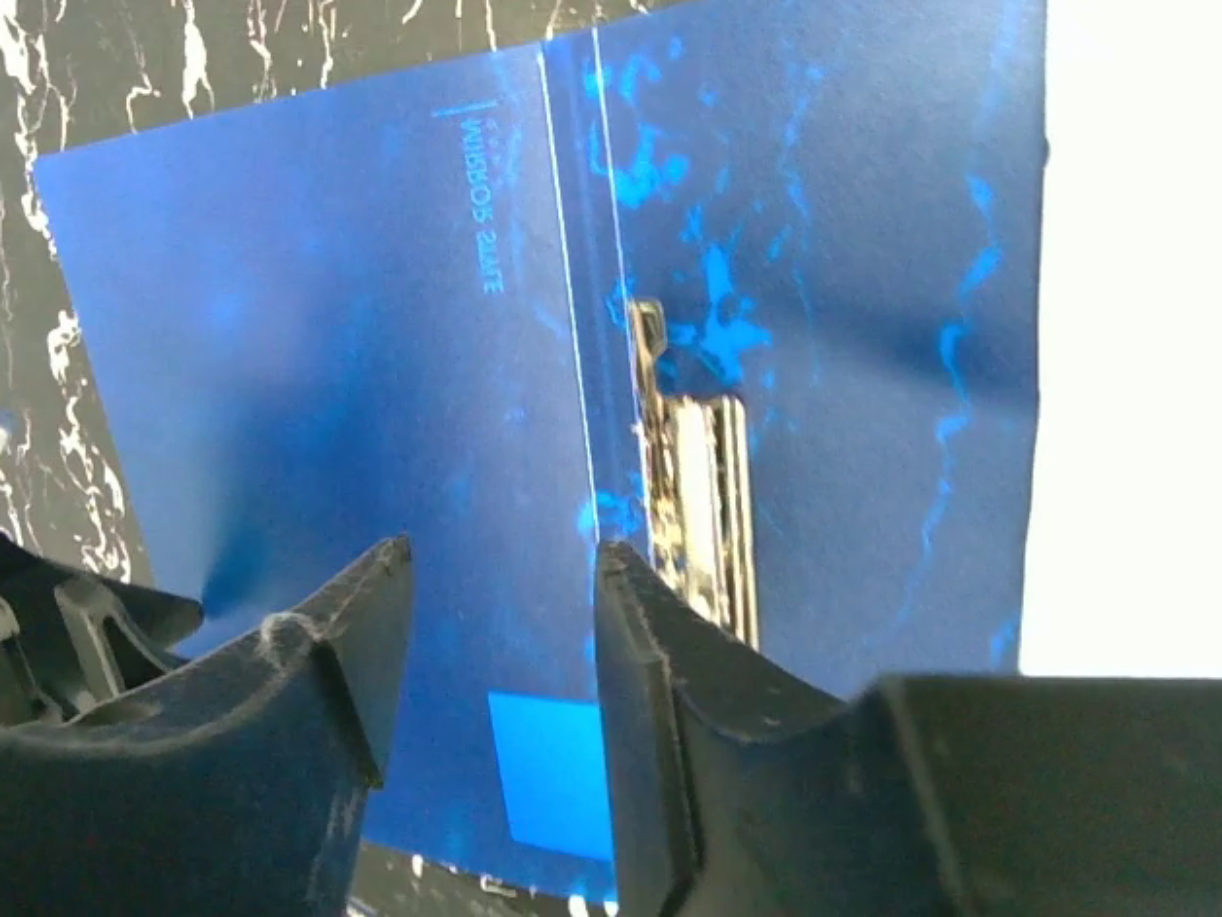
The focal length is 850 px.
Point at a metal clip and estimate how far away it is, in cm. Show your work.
Pixel: (695, 468)
Edge pixels: (644, 478), (748, 469)
Size in the image = √((748 − 644)² + (478 − 469)²) = 104 px
Real size ≈ 3.3 cm
Depth = focal length × real size ÷ size in the image = 850 × 3.3 ÷ 104 = 27.0 cm
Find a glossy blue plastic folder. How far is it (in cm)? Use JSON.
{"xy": [359, 256], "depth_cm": 30.2}
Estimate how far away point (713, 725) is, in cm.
6.4
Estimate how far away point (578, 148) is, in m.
0.246
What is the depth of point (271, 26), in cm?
29.4
